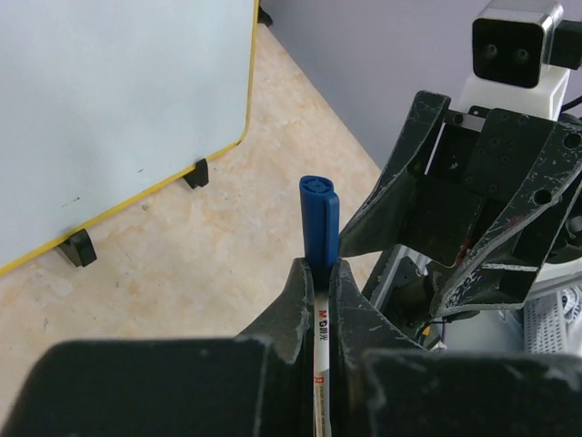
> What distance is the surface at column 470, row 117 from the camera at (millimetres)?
About 231 millimetres
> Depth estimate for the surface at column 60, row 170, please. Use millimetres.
About 295 millimetres
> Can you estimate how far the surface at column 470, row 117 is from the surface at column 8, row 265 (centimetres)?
About 32.5 centimetres
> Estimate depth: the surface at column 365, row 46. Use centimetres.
About 73.2 centimetres
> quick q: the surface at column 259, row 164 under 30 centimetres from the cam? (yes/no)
No
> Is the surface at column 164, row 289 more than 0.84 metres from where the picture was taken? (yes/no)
No
